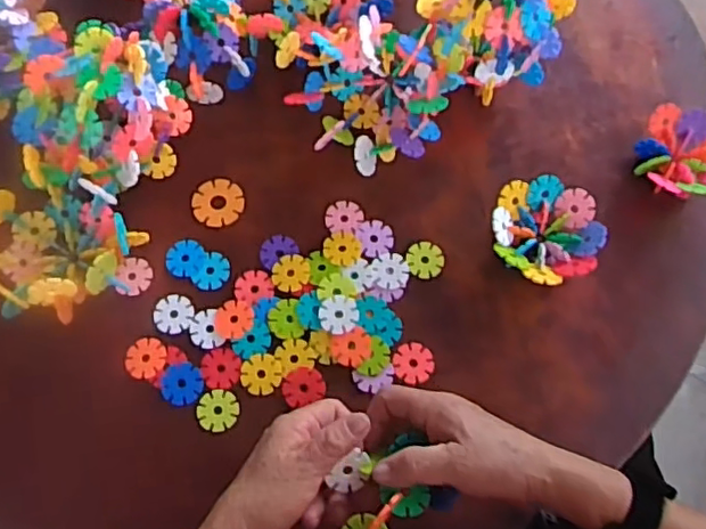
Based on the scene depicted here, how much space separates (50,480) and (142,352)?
0.364ft

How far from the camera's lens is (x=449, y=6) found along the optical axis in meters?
0.551

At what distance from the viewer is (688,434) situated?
1.020 metres

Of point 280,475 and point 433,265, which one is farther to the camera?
point 433,265

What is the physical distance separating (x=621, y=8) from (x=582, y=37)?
0.178 ft

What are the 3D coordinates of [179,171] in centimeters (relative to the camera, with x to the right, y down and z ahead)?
(-15.1, -8.1, 60.4)

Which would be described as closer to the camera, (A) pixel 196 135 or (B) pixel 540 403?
(B) pixel 540 403

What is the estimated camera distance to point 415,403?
0.450 meters

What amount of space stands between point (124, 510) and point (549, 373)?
0.334 meters

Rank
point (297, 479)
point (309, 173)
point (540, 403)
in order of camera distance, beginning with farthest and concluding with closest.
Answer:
point (309, 173)
point (540, 403)
point (297, 479)

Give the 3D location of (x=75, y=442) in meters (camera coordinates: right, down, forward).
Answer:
(-0.206, 0.133, 0.517)

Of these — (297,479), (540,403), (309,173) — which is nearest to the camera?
(297,479)

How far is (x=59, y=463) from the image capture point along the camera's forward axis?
0.512m

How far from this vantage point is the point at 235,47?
59.2 cm

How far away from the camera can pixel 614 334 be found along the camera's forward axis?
1.821 feet

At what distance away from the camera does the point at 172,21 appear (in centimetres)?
57.0

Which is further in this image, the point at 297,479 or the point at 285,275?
the point at 285,275

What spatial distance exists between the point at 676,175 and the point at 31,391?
542mm

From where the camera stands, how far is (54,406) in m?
0.524

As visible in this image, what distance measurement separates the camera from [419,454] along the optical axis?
0.424 m

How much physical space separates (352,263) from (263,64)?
203 millimetres

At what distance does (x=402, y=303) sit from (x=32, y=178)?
29.2cm

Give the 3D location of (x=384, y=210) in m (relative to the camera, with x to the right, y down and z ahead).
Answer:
(0.026, -0.046, 0.587)
